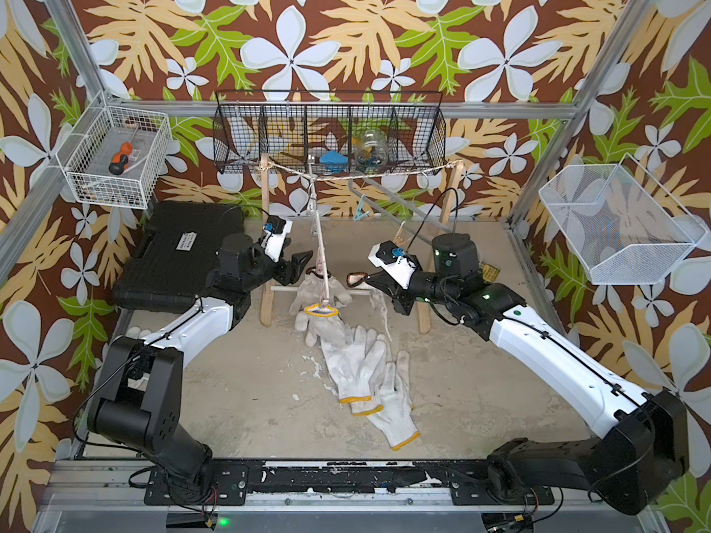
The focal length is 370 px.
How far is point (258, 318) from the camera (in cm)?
99.4
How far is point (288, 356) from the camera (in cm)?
93.6
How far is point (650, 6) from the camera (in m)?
0.765
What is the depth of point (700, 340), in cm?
65.1
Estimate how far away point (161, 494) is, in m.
0.744
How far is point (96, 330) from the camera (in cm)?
93.2
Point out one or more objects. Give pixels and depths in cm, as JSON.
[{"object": "orange black screwdriver", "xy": [120, 161], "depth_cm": 81.2}, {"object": "clear glass jar", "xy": [373, 154], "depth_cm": 99.5}, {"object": "white wire basket", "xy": [116, 154], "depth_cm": 81.5}, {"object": "blue object in basket", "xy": [332, 160], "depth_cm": 95.9}, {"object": "black wire basket", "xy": [308, 131], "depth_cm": 99.3}, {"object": "black plastic tool case", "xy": [163, 269], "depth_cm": 101.0}]
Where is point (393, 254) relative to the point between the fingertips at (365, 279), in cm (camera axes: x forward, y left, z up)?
-12.3, -3.1, 5.1
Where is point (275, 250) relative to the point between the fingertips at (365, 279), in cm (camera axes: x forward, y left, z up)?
0.7, 18.7, 5.9
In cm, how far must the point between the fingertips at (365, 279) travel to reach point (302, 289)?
20.1
